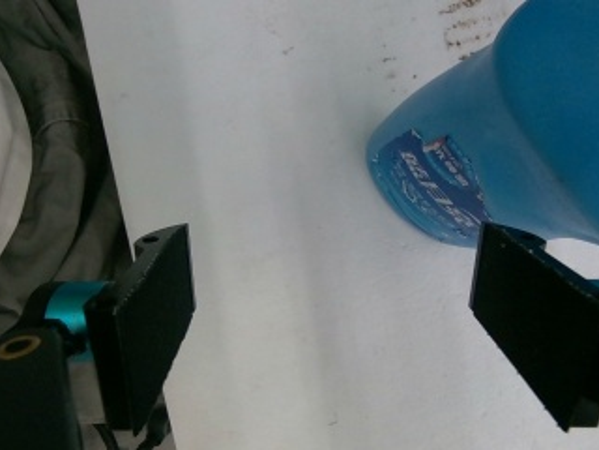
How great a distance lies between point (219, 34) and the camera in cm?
25.5

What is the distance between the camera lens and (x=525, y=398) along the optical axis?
0.256 meters

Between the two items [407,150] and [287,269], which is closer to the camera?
[407,150]

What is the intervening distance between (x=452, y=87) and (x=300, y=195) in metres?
0.120

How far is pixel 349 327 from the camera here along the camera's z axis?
25.3cm

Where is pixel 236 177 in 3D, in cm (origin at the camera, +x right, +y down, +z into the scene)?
(-3.9, -3.0, 25.3)

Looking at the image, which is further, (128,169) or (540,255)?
(128,169)

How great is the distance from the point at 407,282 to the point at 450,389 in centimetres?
7.2

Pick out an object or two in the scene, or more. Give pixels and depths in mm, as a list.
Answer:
- bottle (549, 141): 112 mm

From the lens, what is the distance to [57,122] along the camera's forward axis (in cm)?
29.6

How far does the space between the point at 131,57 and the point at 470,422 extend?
313 millimetres

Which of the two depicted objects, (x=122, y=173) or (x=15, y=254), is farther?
(x=15, y=254)

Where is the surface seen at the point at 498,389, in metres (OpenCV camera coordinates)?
(0.125, 0.103, 0.256)

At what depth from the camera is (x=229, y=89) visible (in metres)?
0.254

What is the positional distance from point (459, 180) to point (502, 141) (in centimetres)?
4.0

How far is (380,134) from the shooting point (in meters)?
0.228

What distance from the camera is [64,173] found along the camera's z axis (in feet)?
0.956

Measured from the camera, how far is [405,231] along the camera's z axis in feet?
0.839
